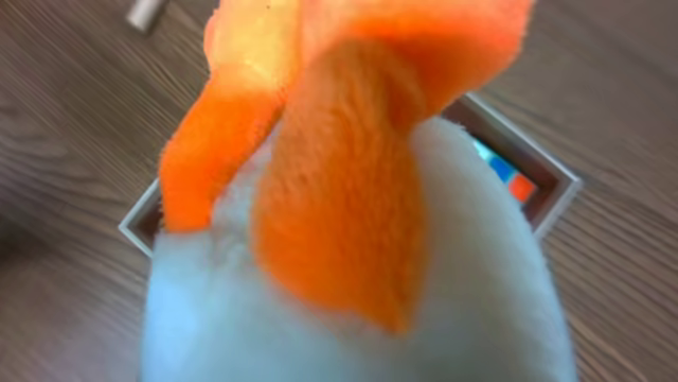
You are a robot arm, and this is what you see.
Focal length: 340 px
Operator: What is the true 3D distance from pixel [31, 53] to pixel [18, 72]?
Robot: 2.1 centimeters
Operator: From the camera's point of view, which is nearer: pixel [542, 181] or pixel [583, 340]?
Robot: pixel [542, 181]
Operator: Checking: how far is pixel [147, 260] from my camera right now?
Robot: 29.1 centimeters
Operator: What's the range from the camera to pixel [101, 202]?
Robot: 29.6 centimeters
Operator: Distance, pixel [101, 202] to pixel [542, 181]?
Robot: 34.6 centimeters
